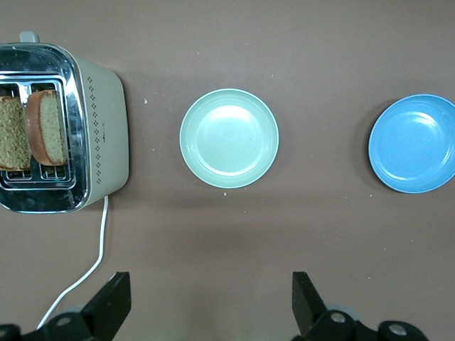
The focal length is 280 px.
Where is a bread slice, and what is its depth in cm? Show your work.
Location: (45, 126)
Edges: (39, 91), (50, 164)
Size in pixels = sqrt((50 - 39)^2 + (164 - 91)^2) = 74 px
Real size ≈ 9.9 cm
Depth = focal length * real size / size in pixels = 280 * 9.9 / 74 = 37.5 cm
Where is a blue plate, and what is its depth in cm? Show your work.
Location: (411, 148)
Edges: (411, 96), (411, 192)
Size in pixels = 192 - 96 = 96 px
Real size ≈ 19.3 cm
Depth = focal length * real size / size in pixels = 280 * 19.3 / 96 = 56.3 cm
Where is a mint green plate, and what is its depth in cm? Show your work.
Location: (229, 129)
Edges: (180, 138), (278, 138)
Size in pixels = 278 - 180 = 98 px
Real size ≈ 19.7 cm
Depth = focal length * real size / size in pixels = 280 * 19.7 / 98 = 56.3 cm
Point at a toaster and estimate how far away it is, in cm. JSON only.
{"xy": [33, 65], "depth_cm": 38.2}
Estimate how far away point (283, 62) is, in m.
0.547
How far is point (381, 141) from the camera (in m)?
0.555
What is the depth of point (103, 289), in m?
0.129
